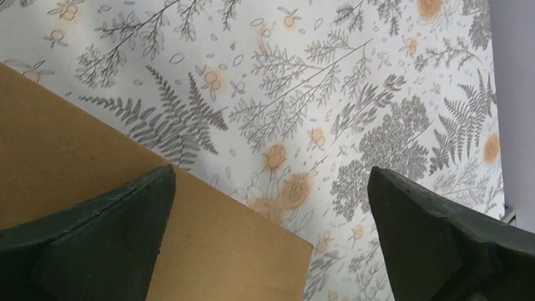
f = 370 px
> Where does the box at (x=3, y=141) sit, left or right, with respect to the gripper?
Left
